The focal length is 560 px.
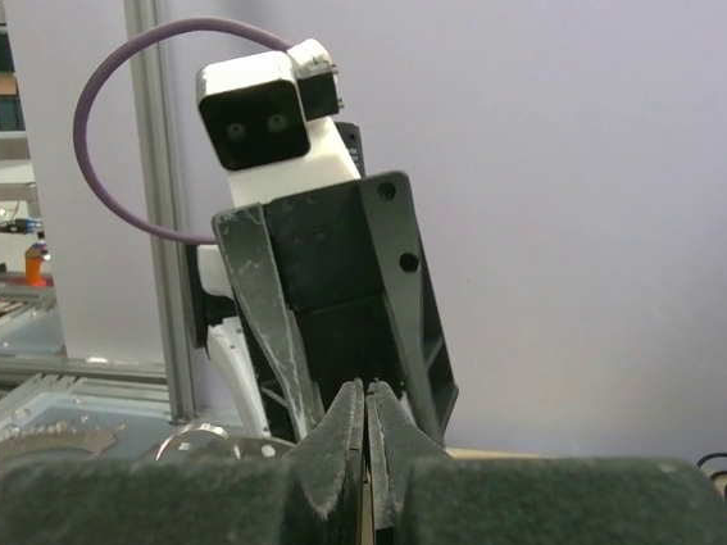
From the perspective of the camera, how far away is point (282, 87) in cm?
22.8

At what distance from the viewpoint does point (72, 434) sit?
741mm

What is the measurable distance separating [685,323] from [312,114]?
0.599 m

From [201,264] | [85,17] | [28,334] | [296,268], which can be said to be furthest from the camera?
[28,334]

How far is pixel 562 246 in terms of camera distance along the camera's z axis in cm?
66.1

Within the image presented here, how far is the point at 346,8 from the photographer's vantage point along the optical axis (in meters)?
0.639

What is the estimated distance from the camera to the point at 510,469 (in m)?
0.034

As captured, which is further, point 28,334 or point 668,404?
point 28,334

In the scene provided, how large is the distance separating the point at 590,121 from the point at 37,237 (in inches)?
55.56

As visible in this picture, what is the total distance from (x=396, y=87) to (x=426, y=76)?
0.120 ft

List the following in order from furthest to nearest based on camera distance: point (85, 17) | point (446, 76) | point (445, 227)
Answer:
point (85, 17) → point (445, 227) → point (446, 76)

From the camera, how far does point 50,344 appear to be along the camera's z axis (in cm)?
112.1

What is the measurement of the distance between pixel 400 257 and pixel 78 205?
0.837 meters

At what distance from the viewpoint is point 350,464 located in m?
0.087

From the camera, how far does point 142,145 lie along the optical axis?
0.681 m

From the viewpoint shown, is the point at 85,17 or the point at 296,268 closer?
the point at 296,268

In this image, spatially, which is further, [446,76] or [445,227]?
[445,227]

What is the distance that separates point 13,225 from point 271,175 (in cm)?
139.9

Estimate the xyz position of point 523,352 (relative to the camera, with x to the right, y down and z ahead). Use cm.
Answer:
(20.4, 10.1, 70.4)

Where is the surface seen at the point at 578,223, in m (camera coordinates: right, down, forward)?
(0.254, -0.057, 0.650)

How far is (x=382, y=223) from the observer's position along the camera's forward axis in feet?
0.740

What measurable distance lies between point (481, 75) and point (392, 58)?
0.104 m

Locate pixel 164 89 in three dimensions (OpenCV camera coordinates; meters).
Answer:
(-0.239, -0.221, 0.674)
